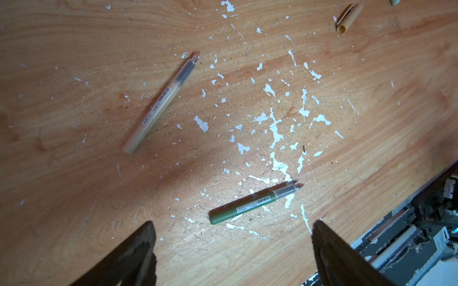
Q1. Sweeping across the picture rightward, which of the tan pen at <158, 107> or the dark green pen at <261, 200> gets touched last?
A1. The dark green pen.

Q2. If the robot collected items in top-down order as shown in the photo, which of the tan pen at <158, 107> or the dark green pen at <261, 200> would be collected earlier?
A2. The tan pen.

Q3. Which side edge of the image does the dark green pen at <261, 200> manage to be nearer to than the tan pen at <158, 107>, right or left?
A3. Right.

